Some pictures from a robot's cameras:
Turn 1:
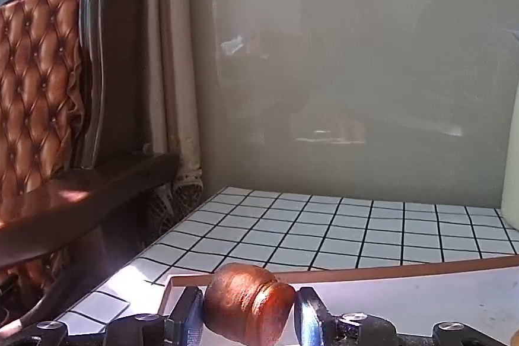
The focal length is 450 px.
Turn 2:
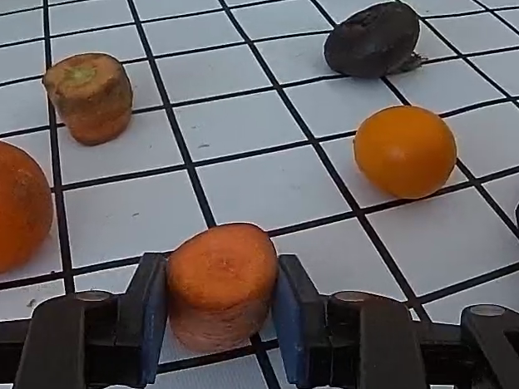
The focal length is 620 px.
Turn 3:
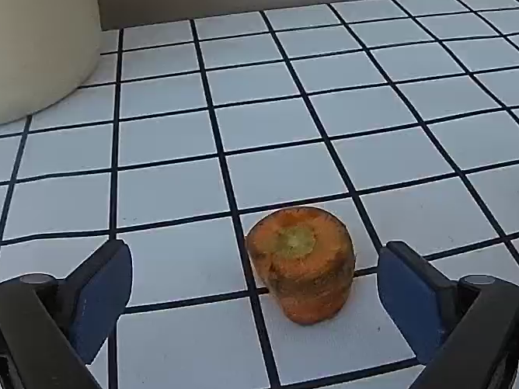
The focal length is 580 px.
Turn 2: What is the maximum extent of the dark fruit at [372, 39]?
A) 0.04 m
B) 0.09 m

A)

